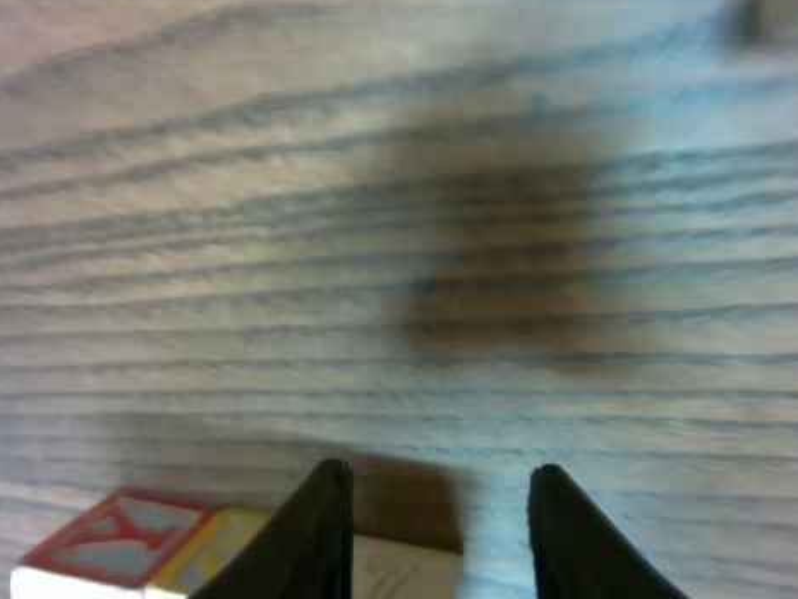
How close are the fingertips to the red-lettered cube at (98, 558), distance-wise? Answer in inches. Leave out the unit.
3.3
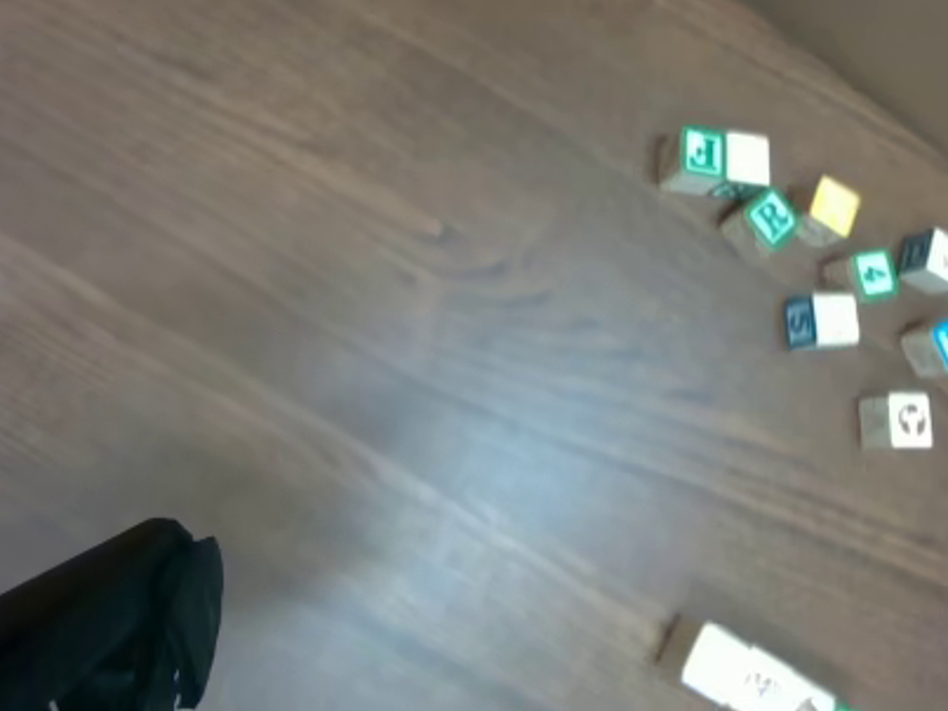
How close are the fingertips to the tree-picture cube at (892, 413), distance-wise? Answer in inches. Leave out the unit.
16.6
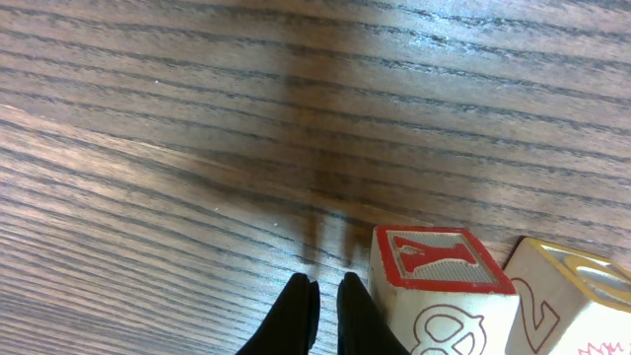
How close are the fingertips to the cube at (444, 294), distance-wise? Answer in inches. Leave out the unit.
1.5
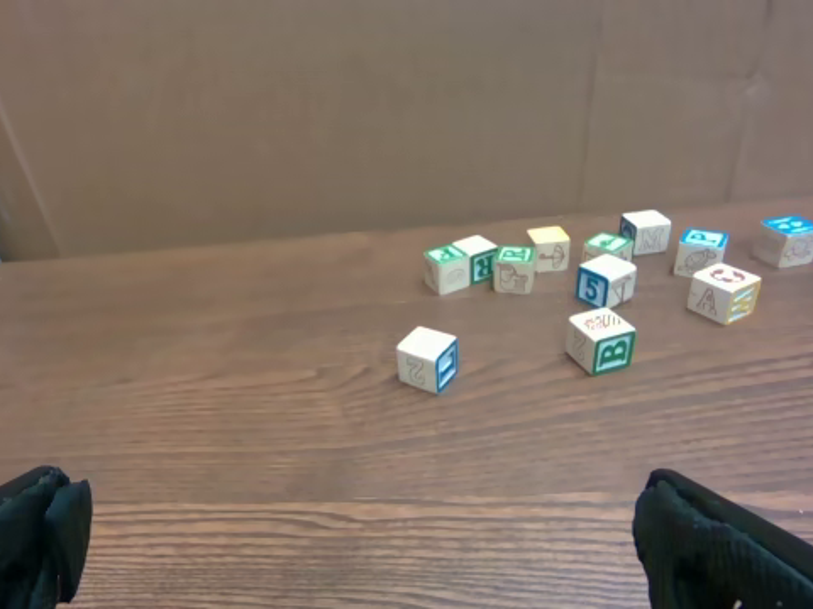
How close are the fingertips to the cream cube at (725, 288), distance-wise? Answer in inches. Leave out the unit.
15.6
